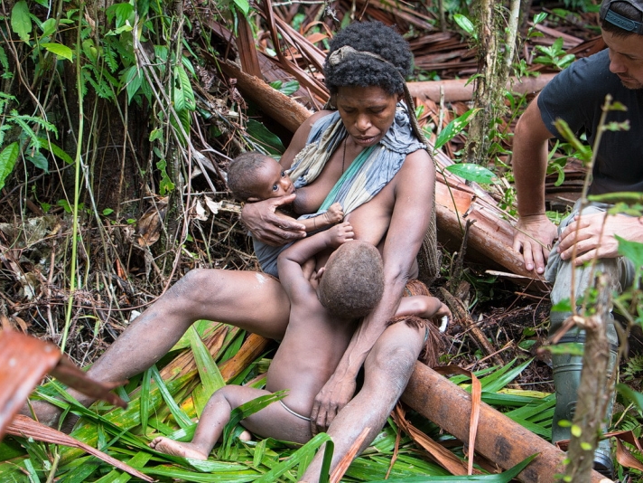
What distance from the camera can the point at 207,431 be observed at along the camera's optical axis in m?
2.57

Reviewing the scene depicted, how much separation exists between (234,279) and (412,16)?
13.4ft

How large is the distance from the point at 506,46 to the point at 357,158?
1.78 m

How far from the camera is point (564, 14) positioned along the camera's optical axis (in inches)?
246

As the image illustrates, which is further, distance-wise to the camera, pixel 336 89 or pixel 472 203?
pixel 472 203

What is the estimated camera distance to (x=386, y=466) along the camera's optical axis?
2511 mm

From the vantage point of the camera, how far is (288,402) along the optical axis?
2648 millimetres

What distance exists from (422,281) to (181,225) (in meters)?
1.35

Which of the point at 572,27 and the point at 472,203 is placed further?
the point at 572,27

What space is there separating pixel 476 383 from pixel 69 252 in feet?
7.29

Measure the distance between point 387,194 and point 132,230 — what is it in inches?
58.9

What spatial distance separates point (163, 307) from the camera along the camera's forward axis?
2.81 meters

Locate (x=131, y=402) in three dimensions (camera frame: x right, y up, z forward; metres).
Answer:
(-0.79, -0.67, 2.81)

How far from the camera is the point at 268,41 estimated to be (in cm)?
494

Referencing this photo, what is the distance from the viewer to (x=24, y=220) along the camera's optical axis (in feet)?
11.7

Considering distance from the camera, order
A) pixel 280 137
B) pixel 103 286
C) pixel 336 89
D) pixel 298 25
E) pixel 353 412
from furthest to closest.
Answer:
1. pixel 298 25
2. pixel 280 137
3. pixel 103 286
4. pixel 336 89
5. pixel 353 412

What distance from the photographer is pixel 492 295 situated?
3.71 m

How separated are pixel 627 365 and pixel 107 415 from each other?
92.2 inches

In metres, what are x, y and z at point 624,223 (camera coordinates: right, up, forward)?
(1.13, 0.07, 2.46)

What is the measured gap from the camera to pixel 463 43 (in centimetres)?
587

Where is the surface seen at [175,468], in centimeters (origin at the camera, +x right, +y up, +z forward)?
(-54, -83, 247)

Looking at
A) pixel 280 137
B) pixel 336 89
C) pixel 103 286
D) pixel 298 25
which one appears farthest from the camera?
pixel 298 25

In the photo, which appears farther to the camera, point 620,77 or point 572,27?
point 572,27
